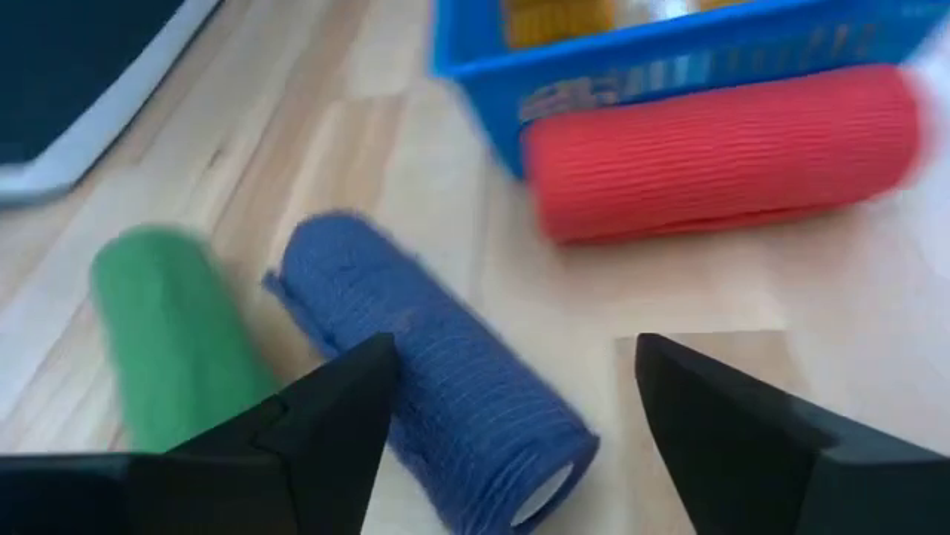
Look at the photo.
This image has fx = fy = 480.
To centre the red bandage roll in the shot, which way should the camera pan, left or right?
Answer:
right
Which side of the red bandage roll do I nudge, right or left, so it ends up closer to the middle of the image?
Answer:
right
